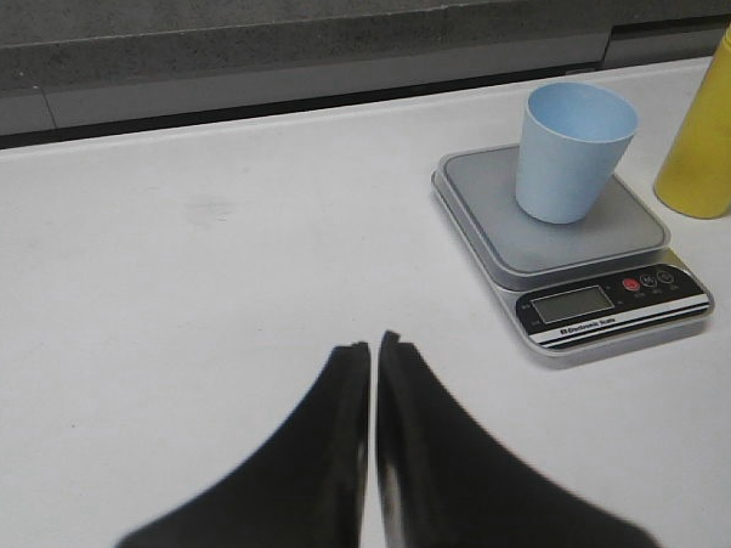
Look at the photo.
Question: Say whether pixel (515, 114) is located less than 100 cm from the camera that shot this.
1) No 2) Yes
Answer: 2)

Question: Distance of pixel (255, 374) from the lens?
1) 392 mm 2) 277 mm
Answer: 1)

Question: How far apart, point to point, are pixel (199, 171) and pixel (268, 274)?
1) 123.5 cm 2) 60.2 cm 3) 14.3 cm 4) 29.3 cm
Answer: 3)

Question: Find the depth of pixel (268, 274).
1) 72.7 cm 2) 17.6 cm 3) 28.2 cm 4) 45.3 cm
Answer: 4)

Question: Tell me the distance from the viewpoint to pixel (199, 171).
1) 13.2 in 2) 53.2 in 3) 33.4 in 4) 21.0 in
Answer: 4)

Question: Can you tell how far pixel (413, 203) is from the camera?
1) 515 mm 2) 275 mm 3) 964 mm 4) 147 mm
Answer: 1)

